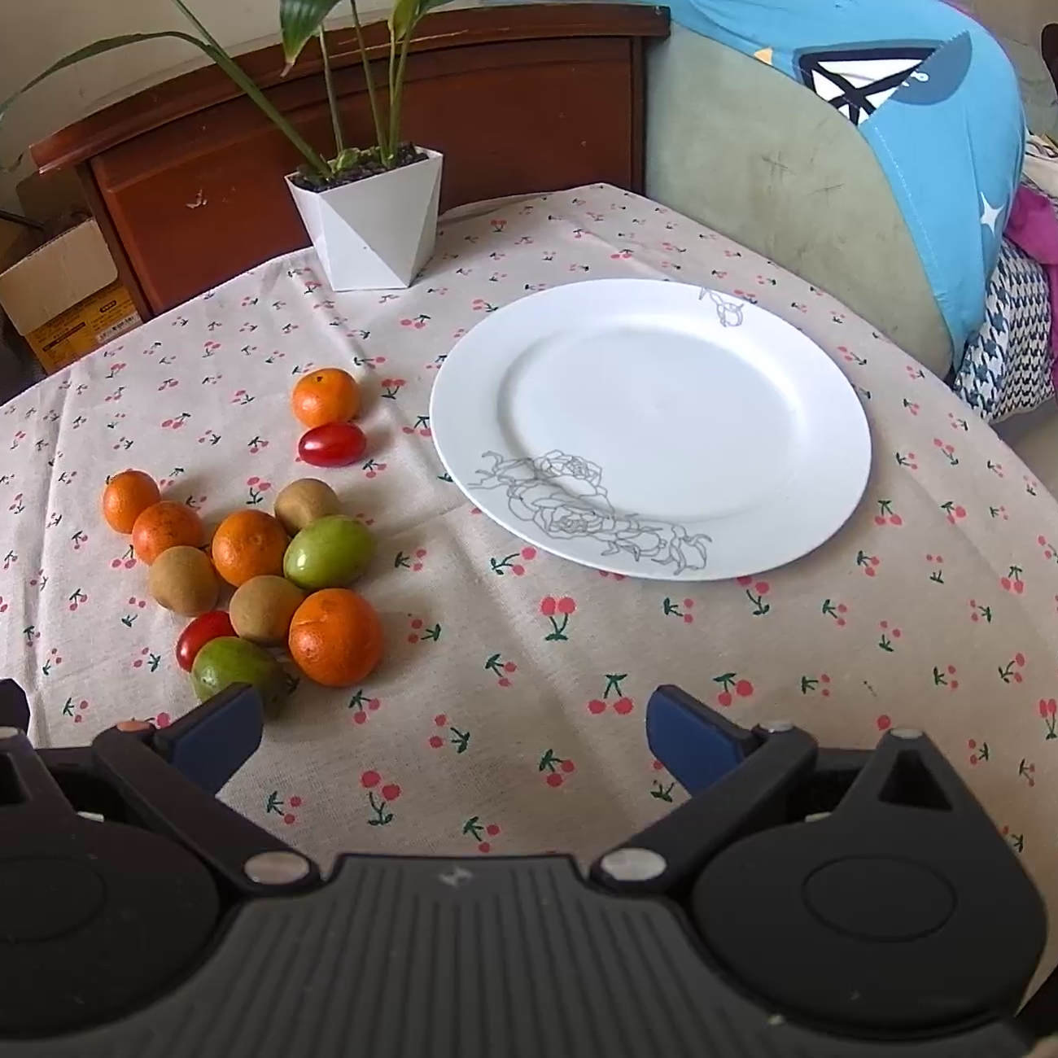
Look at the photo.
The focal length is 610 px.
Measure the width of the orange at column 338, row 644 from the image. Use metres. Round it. About 0.03 metres, judging by the image.
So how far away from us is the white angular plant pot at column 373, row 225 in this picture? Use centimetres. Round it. I'd estimate 34 centimetres.
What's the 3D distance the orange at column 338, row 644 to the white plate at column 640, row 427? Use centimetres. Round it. About 16 centimetres.
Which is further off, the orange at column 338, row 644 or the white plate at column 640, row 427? I think the white plate.
